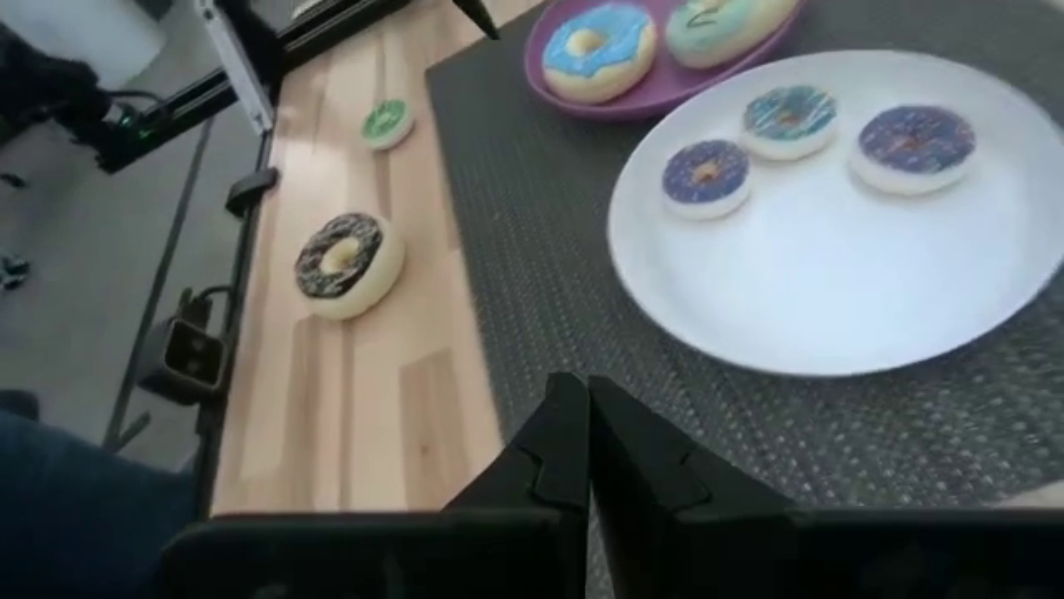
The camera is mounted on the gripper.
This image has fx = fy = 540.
Operator: If the purple-blue donut at <918, 138> tows the small cream donut at <349, 263> behind it, which way is the pair heading in the image, right or left?
A: left
B: right
Robot: B
Operator: If a flashlight at the purple-blue donut at <918, 138> were aimed straight at the small purple-blue-iced donut at <707, 168>, which way across the photo would its beam point, left or right?
A: right
B: left
Robot: B
